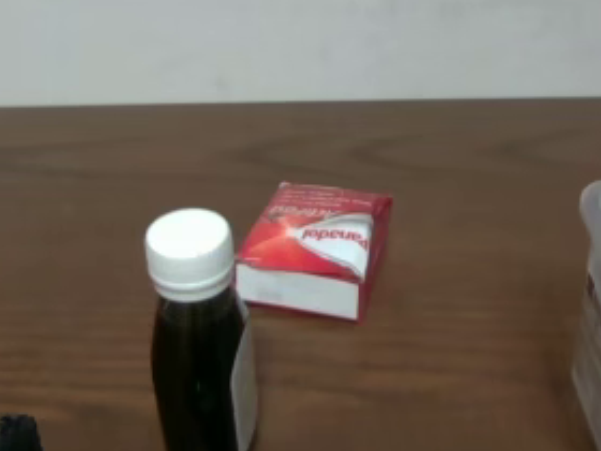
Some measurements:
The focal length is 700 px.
- measured depth of the point at (91, 258): 43.2 centimetres
- camera range gap the point at (310, 329) over the point at (200, 248): 12.8 centimetres
- d_depth(the point at (499, 74), the point at (582, 449)): 29.9 centimetres
